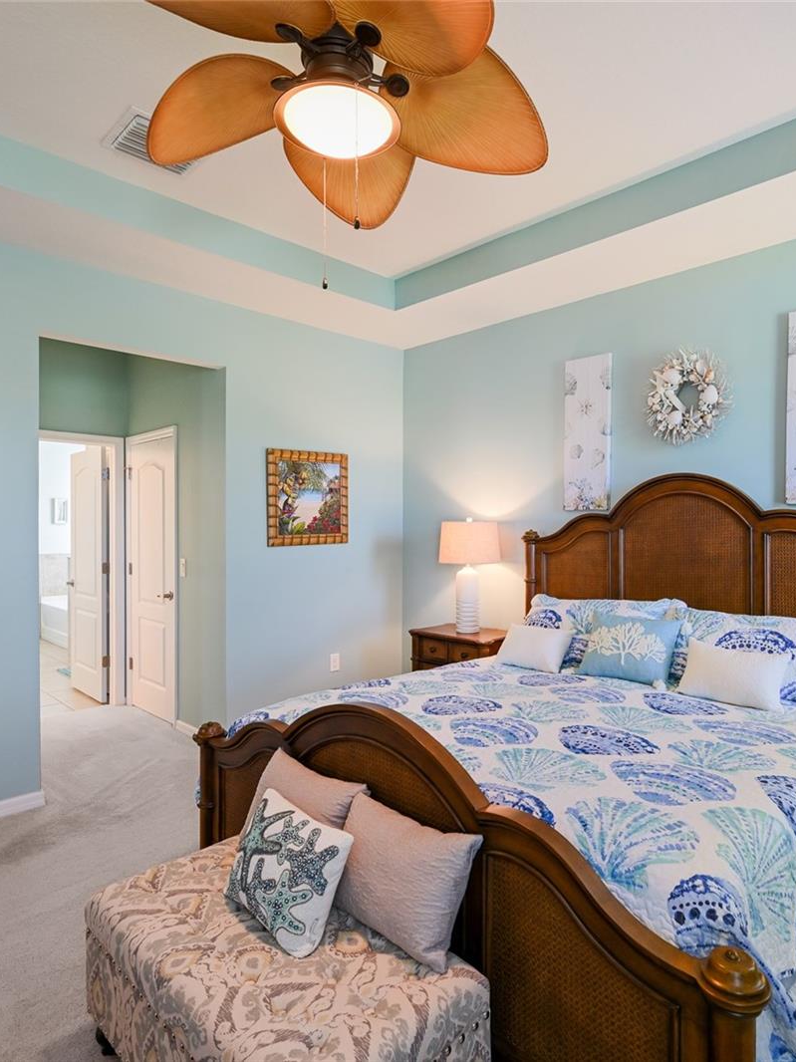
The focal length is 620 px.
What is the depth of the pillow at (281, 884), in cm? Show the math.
Opposite edges: (320, 822), (279, 948)
True size ≈ 34.3 cm
Size in pixels = √((320 − 279)² + (948 − 822)²) = 133 px
Distance from the camera = focal length × true size / size in pixels = 620 × 34.3 / 133 = 159.9 cm
